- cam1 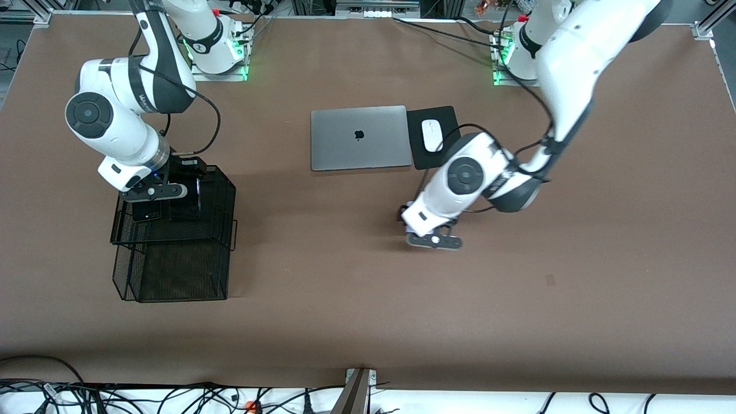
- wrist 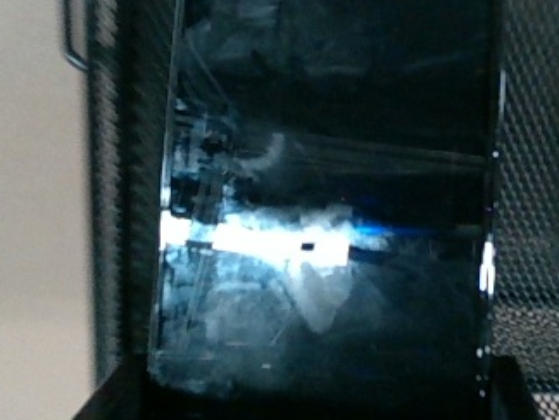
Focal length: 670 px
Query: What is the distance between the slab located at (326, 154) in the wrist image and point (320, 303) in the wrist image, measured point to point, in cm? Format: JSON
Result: {"result_cm": 3}
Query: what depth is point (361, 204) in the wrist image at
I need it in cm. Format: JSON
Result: {"result_cm": 14}
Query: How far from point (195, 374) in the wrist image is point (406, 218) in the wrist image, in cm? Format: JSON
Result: {"result_cm": 5}
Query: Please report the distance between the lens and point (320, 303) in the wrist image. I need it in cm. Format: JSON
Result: {"result_cm": 14}
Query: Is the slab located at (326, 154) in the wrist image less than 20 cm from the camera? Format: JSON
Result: {"result": true}
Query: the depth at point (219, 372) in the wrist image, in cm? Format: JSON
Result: {"result_cm": 15}
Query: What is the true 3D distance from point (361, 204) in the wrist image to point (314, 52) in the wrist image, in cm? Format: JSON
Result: {"result_cm": 3}
